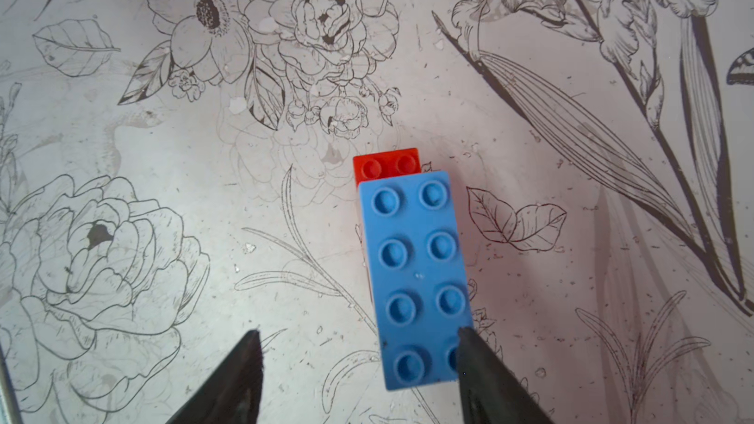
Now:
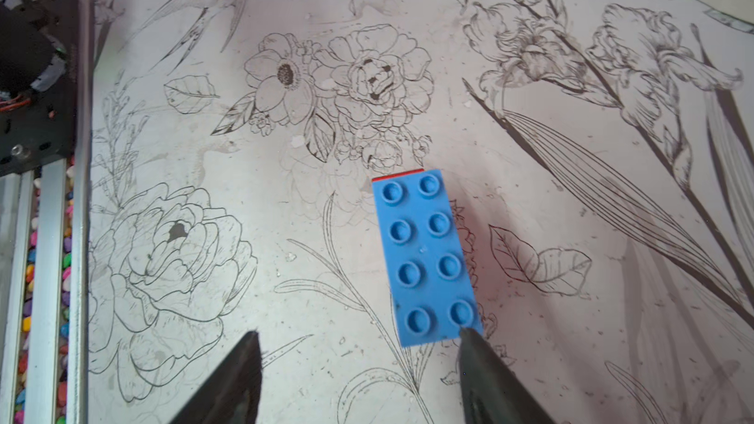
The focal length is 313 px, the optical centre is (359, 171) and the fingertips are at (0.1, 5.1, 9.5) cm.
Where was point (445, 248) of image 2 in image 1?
[446, 277]
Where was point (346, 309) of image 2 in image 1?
[320, 297]
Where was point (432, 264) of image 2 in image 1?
[430, 293]
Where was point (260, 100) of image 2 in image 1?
[178, 52]
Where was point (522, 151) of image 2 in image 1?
[499, 100]
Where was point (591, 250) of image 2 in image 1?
[566, 202]
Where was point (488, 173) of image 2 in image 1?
[464, 128]
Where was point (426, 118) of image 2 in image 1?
[392, 66]
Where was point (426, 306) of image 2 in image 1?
[420, 348]
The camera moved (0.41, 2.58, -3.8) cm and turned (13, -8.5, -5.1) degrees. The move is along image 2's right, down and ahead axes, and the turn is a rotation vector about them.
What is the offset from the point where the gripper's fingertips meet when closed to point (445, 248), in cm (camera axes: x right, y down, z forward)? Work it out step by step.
In image 1: (446, 277)
Lens distortion: small
With the camera's turn undone = (446, 277) rotated by (-13, 8.5, 5.1) degrees = (498, 385)
Disparity in y = 385 − 248 = 137 px
Pixels from centre = 385 − 171 = 214 px
Depth = (focal length × move down − pixels from centre × move ahead) ÷ disparity = (313 × 2.58 − 214 × (-3.8)) ÷ 137 = (807.54 − (-813.2)) ÷ 137 = 1620.74 ÷ 137 = 11.8 cm
Right of the camera ≈ 3.3 cm
Down from the camera ≈ 2.7 cm
From the fingertips = (right, down, depth) − fingertips = (3.3, 2.7, 11.8) − (0.1, 5.1, 9.5) = (3.2, -2.4, 2.3) cm
Would the fingertips close on that exact spot? no
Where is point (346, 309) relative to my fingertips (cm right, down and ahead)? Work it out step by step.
In image 1: (320, 297)
Lens distortion: small
With the camera's turn undone = (320, 297) rotated by (-13, 8.5, 5.1) degrees = (349, 385)
Disparity in y = 385 − 309 = 76 px
Pixels from centre = 385 − 171 = 214 px
Depth = (focal length × move down − pixels from centre × move ahead) ÷ disparity = (313 × 2.58 − 214 × (-3.8)) ÷ 76 = (807.54 − (-813.2)) ÷ 76 = 1620.74 ÷ 76 = 21.3 cm
Right of the camera ≈ -0.9 cm
Down from the camera ≈ 8.8 cm
From the fingertips = (right, down, depth) − fingertips = (-0.9, 8.8, 21.3) − (0.1, 5.1, 9.5) = (-1.0, 3.7, 11.8) cm
Would the fingertips close on that exact spot? no
